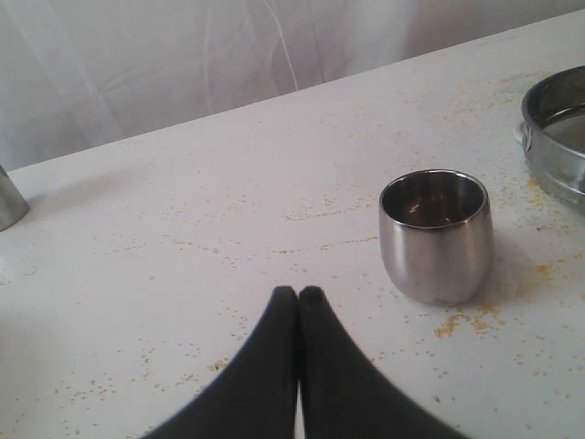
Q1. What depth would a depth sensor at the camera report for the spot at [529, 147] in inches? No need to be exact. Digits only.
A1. 15

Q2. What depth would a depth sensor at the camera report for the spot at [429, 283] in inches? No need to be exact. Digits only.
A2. 12

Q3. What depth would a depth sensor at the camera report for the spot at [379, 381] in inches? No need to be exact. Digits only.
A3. 3

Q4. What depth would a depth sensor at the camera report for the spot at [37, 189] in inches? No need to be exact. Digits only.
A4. 25

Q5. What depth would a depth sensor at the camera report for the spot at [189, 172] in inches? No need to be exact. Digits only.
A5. 22

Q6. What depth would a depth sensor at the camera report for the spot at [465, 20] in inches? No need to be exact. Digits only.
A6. 30

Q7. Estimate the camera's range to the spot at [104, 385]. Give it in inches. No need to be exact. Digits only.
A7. 13

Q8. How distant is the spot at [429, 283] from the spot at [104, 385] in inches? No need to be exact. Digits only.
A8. 9

